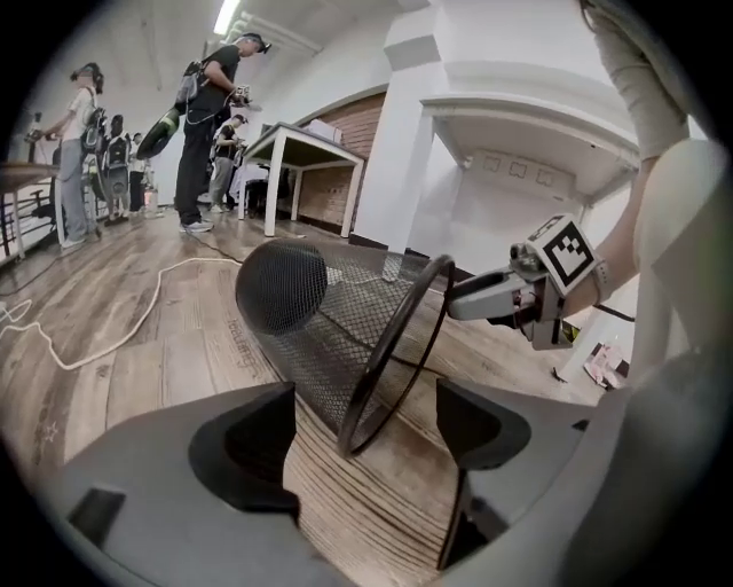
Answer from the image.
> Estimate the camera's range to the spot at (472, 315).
185 millimeters
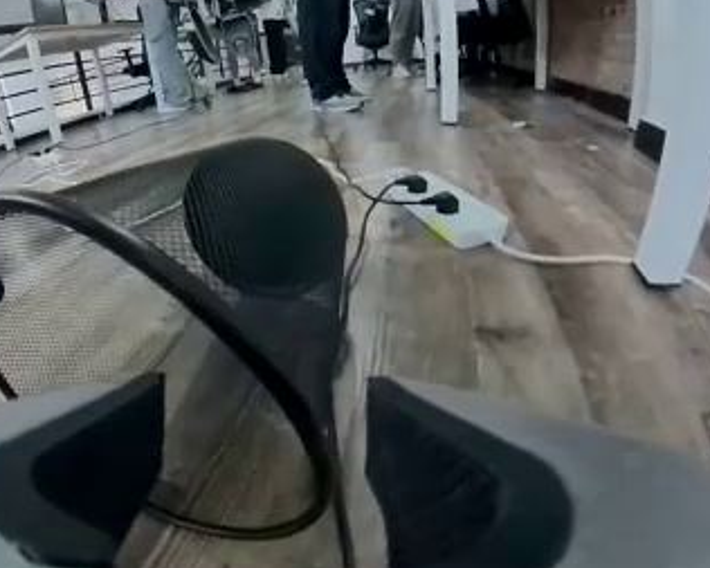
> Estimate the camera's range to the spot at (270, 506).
227 millimeters
